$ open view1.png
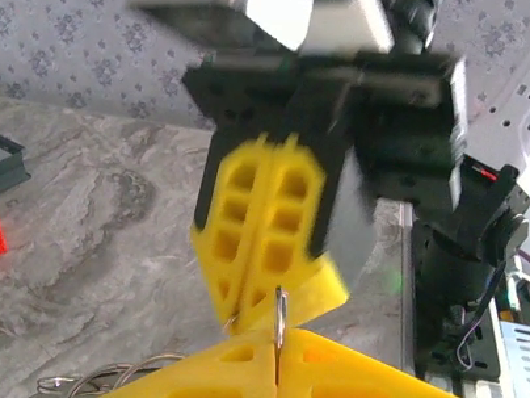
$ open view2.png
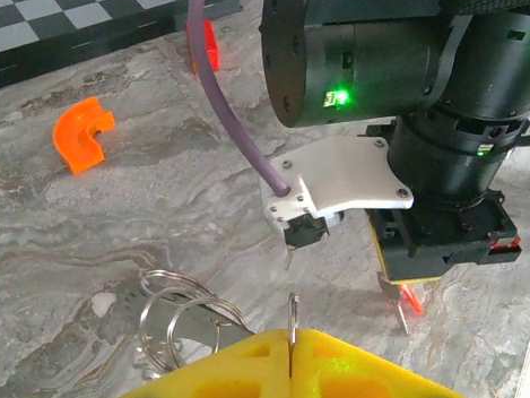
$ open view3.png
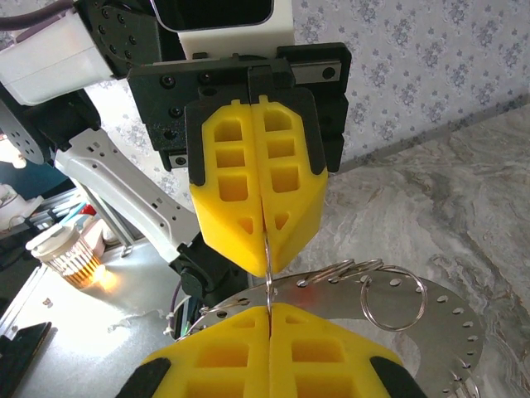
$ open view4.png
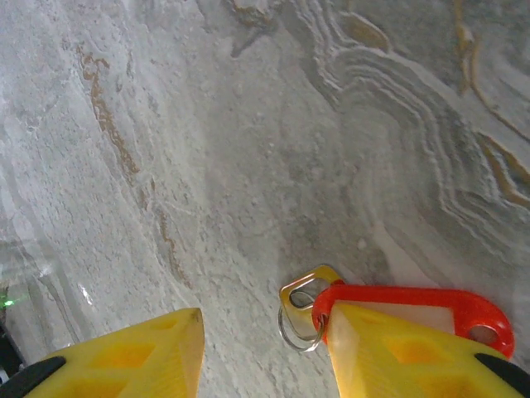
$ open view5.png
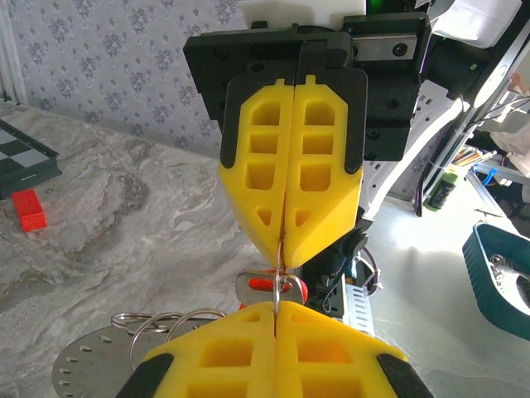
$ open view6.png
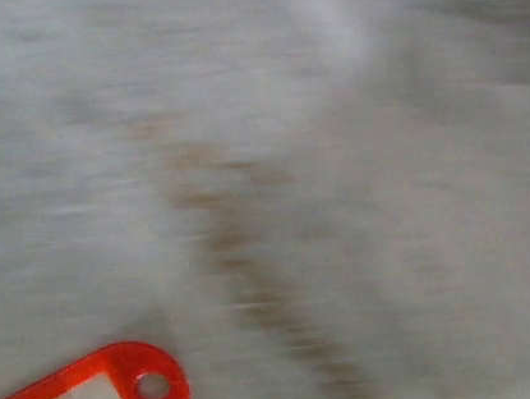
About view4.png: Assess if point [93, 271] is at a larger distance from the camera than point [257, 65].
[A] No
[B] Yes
B
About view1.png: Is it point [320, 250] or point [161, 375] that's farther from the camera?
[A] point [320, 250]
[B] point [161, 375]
A
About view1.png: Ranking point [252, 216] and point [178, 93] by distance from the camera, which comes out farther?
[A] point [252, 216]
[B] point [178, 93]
B
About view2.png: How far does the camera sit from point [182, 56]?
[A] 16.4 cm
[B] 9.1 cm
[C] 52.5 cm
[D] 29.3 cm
C
